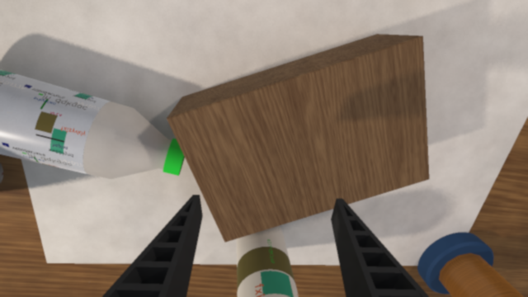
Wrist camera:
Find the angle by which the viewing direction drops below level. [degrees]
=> 66 degrees
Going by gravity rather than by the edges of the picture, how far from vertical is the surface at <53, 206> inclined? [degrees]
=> 90 degrees
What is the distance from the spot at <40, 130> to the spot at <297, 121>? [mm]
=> 177 millimetres
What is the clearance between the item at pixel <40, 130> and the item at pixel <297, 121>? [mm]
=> 4 millimetres
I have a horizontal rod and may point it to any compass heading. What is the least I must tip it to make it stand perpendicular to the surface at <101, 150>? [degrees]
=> 80 degrees
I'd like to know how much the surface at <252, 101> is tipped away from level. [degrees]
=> 0 degrees
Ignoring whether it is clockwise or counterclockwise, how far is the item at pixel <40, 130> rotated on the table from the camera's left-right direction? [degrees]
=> 20 degrees
